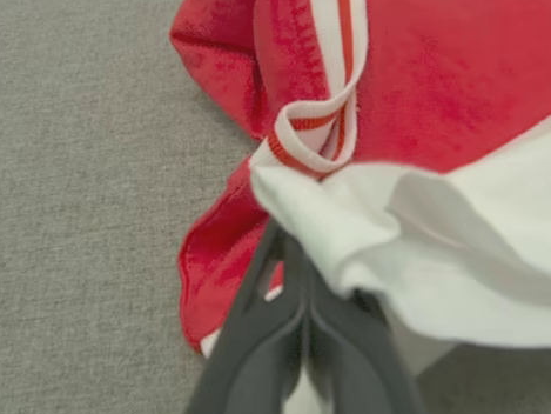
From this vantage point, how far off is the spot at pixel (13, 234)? 7.4 inches
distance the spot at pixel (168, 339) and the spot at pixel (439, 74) 4.2 inches
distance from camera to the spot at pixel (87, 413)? 5.8 inches
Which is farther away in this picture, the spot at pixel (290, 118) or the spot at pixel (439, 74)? The spot at pixel (439, 74)
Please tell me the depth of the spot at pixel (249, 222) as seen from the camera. 6.2 inches
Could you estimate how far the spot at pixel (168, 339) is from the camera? 6.2 inches
